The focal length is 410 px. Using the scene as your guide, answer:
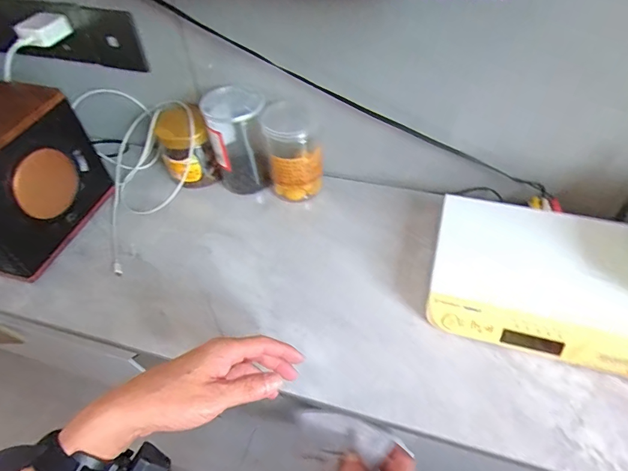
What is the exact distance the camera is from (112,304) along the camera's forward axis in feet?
1.76

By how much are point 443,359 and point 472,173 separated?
0.33m

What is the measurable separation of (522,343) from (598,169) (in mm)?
264

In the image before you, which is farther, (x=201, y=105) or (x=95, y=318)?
(x=201, y=105)

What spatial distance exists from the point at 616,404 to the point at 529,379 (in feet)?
0.27

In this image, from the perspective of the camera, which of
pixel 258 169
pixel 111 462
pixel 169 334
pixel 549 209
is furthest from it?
pixel 258 169

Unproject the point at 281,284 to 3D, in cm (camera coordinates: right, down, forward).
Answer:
(-4.3, 6.6, 55.0)

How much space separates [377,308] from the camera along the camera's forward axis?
0.52 m

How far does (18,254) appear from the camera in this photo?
631 millimetres

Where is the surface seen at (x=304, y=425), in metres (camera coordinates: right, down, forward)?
(-0.011, 0.218, 0.472)

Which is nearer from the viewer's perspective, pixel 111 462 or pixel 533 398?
pixel 111 462

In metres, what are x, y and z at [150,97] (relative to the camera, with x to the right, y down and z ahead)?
(-0.320, -0.270, 0.806)

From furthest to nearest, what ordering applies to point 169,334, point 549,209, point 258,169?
point 258,169 > point 549,209 > point 169,334

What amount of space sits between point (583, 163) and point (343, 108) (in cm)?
33.0

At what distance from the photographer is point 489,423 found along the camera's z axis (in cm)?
42.1

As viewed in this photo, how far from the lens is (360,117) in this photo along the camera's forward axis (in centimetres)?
60.7

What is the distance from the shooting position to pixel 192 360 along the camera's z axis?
0.34m

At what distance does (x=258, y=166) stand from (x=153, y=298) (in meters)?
0.24

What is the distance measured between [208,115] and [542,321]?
48.2 cm

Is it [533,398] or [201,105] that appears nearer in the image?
[533,398]

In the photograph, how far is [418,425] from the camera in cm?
43.1

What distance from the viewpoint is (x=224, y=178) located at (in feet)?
2.17

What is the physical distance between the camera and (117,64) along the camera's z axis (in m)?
0.69
